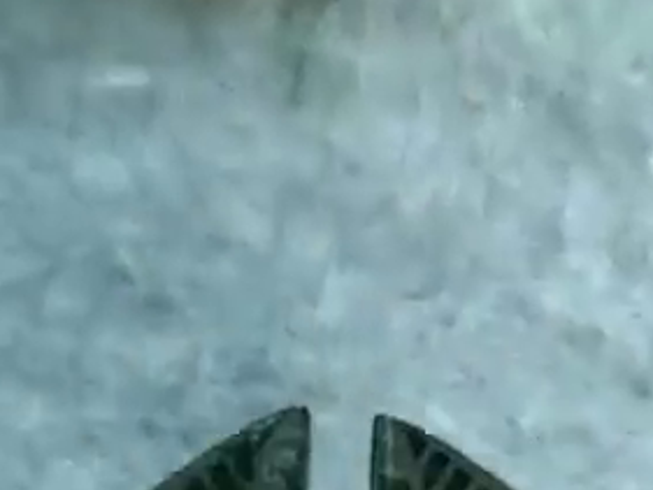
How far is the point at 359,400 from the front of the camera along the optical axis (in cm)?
12.8

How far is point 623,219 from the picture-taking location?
13.2 centimetres

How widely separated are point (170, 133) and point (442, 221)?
35 millimetres

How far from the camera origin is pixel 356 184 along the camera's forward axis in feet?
0.429

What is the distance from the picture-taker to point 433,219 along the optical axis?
0.429 feet

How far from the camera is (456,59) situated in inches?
5.25

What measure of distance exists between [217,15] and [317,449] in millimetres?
55

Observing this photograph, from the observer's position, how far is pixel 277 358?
12.8cm

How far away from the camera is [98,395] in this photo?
127 mm

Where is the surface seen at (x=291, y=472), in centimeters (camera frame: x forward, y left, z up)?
(10.9, 0.4, -2.4)

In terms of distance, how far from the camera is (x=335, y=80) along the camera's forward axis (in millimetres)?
132

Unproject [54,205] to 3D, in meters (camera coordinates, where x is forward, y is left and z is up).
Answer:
(0.130, 0.033, 0.005)

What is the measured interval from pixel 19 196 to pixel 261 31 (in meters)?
0.036

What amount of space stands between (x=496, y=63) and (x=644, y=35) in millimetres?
20

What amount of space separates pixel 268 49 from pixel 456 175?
1.12 inches

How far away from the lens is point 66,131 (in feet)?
0.431

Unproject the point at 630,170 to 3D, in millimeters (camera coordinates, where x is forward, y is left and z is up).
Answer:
(133, -39, 10)
